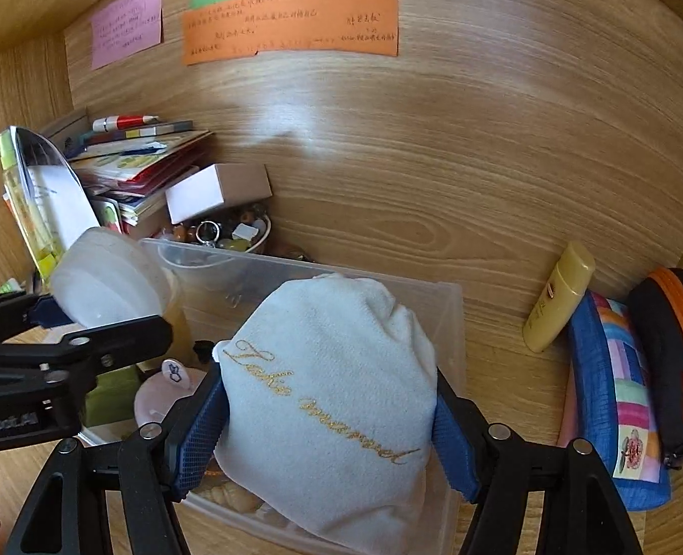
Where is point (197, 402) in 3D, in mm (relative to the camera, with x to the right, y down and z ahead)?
(-44, 38, 83)

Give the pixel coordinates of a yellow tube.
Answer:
[559,298]

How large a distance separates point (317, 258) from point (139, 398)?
0.22 meters

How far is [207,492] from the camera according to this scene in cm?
13.4

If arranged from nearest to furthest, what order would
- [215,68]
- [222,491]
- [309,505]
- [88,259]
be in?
[309,505]
[88,259]
[222,491]
[215,68]

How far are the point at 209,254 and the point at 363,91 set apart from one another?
17.2 cm

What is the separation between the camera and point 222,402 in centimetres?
9.3

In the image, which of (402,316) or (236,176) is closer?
(402,316)

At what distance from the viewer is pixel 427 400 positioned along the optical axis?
0.300 feet

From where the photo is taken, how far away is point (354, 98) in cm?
21.8

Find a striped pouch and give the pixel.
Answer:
[619,400]

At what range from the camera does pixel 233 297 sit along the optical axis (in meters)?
0.25

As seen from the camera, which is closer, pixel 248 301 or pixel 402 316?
pixel 402 316

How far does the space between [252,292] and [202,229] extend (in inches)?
3.02

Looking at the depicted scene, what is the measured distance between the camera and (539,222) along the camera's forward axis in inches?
8.77

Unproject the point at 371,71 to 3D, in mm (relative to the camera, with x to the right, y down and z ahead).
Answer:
(25, -158, 200)

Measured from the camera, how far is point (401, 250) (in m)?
0.28

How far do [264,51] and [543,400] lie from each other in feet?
1.22

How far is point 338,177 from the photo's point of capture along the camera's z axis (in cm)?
26.5

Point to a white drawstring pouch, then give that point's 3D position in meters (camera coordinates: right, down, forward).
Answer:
(333,410), at (-0.002, 0.040, 0.089)
